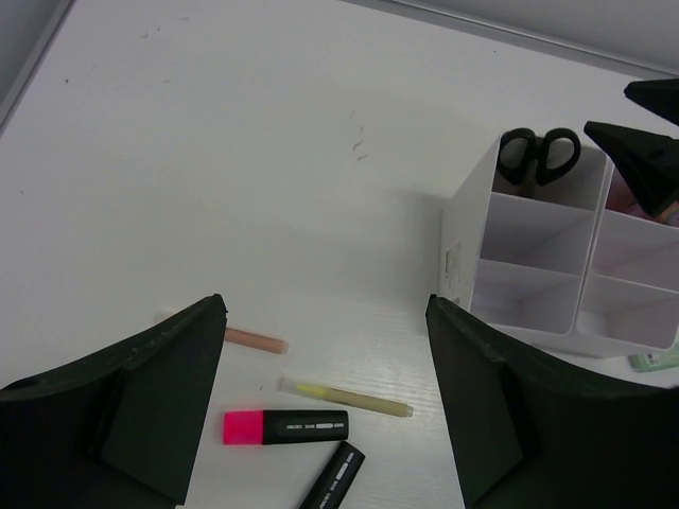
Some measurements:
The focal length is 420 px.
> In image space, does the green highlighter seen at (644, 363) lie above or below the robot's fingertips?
Below.
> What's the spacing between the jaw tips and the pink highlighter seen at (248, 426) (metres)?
0.236
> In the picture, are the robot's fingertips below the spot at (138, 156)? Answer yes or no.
Yes.
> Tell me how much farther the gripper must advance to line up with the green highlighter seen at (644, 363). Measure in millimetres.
100
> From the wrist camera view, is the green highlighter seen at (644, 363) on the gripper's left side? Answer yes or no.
No.
